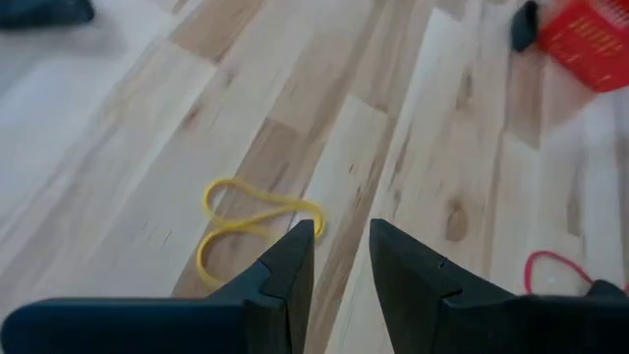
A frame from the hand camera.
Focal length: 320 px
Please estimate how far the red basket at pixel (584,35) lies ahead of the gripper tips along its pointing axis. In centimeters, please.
About 23.1 cm
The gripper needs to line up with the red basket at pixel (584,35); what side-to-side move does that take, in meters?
0.242 m right
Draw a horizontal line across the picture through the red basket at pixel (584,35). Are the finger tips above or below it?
Below
